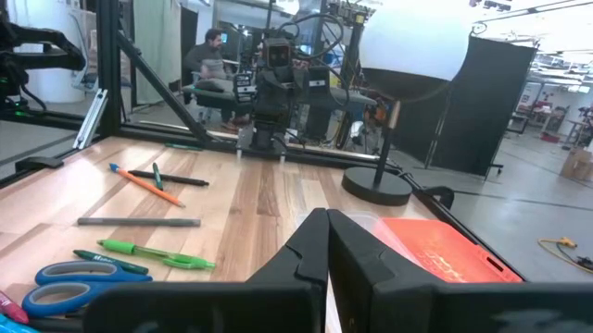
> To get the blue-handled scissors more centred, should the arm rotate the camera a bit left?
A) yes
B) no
A) yes
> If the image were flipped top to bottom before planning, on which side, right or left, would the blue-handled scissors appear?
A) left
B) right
A) left
